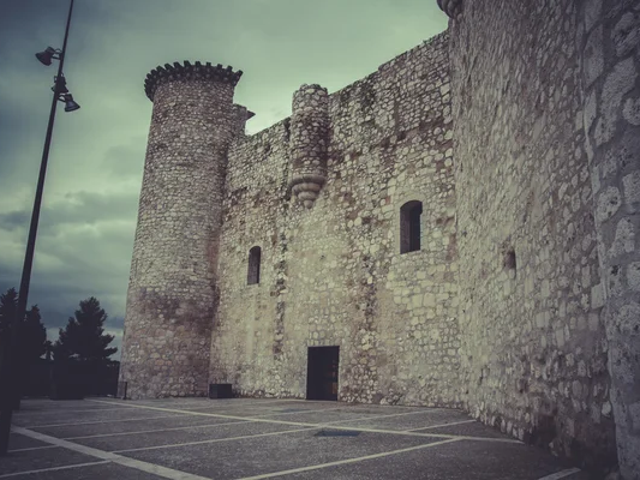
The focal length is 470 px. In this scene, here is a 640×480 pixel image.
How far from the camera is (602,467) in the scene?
299 cm

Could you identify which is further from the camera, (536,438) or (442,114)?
(442,114)

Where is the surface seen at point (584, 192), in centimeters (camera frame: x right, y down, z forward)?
(191, -34, 335)

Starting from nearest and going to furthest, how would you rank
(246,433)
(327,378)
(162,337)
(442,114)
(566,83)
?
(566,83) < (246,433) < (442,114) < (327,378) < (162,337)

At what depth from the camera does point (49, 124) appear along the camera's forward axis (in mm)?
6062

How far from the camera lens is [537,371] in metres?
4.33

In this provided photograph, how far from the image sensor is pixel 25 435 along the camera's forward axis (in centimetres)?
614

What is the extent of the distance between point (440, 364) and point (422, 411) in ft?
3.83

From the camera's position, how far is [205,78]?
1748 cm

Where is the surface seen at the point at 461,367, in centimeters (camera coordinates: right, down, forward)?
(269, 243, 883)

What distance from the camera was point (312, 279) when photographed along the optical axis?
12.9m

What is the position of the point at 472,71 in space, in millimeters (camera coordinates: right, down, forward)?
(2510, -2777, 7648)

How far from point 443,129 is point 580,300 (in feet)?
25.3

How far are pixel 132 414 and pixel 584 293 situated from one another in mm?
8308

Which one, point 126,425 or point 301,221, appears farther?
point 301,221

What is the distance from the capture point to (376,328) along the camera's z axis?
10.9m

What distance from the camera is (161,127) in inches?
686

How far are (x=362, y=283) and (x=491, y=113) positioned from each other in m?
6.16

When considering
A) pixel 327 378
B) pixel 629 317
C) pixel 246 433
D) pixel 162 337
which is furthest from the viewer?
pixel 162 337

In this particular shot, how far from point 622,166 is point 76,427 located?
7.43 m

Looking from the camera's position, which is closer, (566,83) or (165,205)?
(566,83)

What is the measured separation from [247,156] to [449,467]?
14.1 meters

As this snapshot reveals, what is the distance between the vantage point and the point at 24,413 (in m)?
9.37
